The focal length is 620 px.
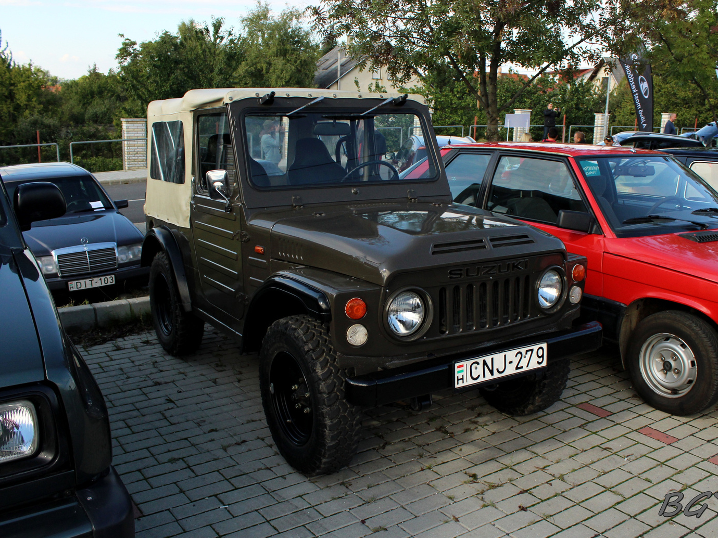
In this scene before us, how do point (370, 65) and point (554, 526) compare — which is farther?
point (370, 65)

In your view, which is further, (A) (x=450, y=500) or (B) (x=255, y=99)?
(B) (x=255, y=99)

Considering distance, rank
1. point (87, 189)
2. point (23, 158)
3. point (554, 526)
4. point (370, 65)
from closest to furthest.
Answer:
1. point (554, 526)
2. point (87, 189)
3. point (370, 65)
4. point (23, 158)

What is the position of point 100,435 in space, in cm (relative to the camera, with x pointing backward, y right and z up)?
(-201, -83, -54)

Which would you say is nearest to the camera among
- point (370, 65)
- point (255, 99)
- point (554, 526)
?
point (554, 526)

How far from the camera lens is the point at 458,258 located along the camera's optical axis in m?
3.26

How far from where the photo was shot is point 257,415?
4.45 meters

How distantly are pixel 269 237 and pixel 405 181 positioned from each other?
3.92 ft

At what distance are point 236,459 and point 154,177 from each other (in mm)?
3055

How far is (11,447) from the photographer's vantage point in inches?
73.6

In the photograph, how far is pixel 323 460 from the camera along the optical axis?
338 cm

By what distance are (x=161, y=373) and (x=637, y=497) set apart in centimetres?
372

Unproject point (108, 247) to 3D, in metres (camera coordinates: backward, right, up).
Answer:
(-7.08, -2.83, 0.24)

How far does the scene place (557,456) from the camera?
12.6ft

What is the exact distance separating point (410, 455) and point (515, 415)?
93 centimetres

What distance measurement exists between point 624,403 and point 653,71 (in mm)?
8709

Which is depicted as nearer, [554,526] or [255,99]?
[554,526]

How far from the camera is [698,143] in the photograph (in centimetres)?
1365

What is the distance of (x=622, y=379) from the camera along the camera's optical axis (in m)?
5.06

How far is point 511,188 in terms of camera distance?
222 inches

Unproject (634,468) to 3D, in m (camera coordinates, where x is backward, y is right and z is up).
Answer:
(-3.69, 1.66, -1.20)

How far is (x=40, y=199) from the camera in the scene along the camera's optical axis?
2.99 metres

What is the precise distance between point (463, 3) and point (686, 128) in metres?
30.1
